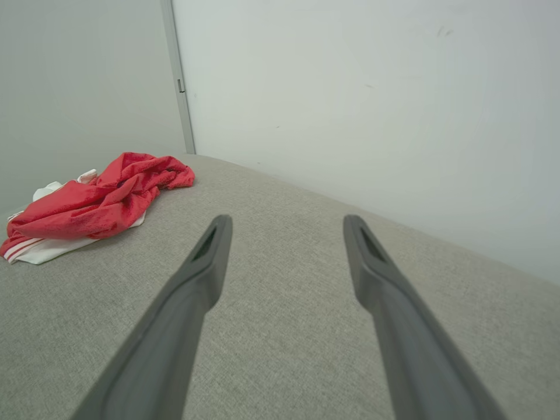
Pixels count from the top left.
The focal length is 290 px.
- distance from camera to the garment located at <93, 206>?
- About 0.340 m from the camera.
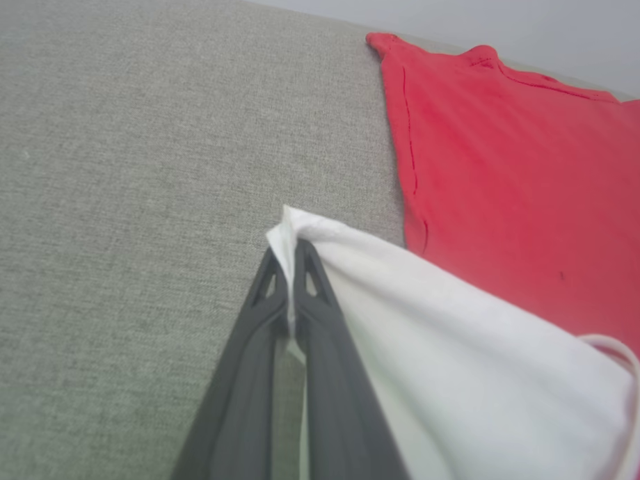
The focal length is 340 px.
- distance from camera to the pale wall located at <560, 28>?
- About 0.466 m from the camera.
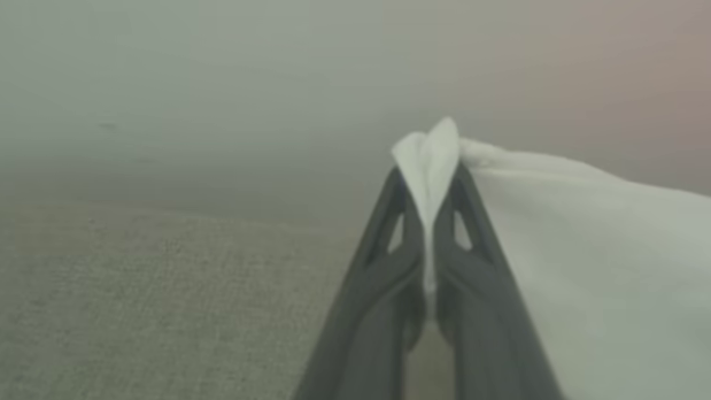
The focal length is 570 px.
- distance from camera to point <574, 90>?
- About 0.335 m from the camera.
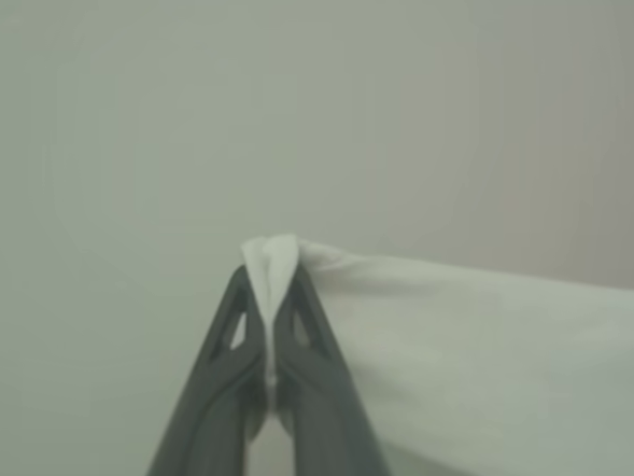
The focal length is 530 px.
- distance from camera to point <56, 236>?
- About 0.361 m from the camera.
